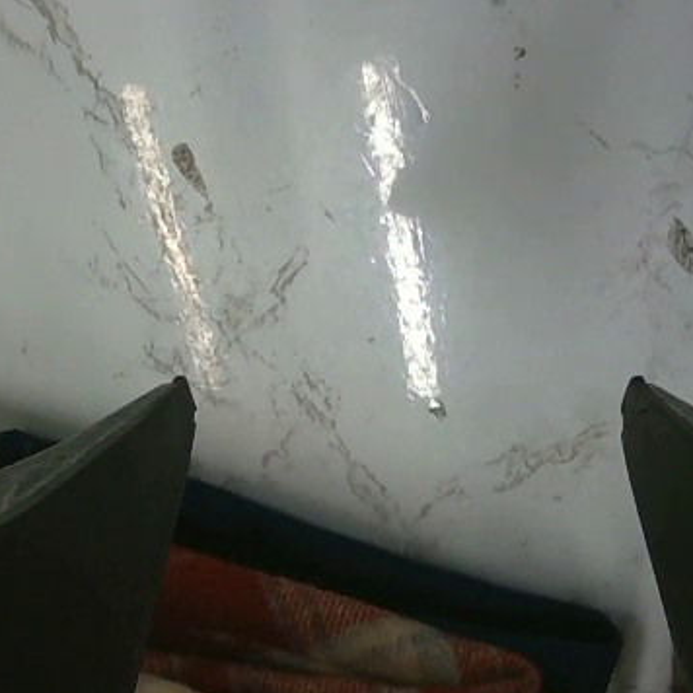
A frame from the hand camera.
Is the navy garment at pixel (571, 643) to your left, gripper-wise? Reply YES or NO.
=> NO.
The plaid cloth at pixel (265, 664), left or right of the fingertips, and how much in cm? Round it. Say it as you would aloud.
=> Four centimetres to the left.
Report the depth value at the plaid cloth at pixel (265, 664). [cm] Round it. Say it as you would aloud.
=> Twenty-two centimetres.
